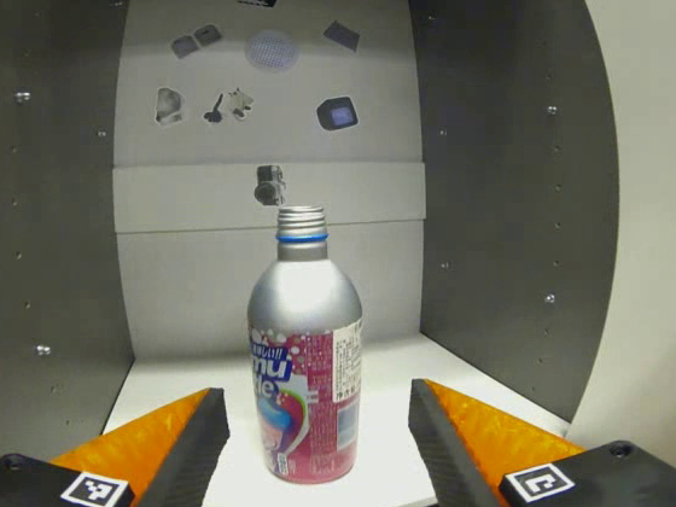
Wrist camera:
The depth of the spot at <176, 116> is 36 cm.
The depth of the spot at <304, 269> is 19 cm.
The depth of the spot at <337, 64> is 40 cm.
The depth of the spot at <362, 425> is 28 cm.
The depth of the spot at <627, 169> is 18 cm.
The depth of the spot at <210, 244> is 39 cm.
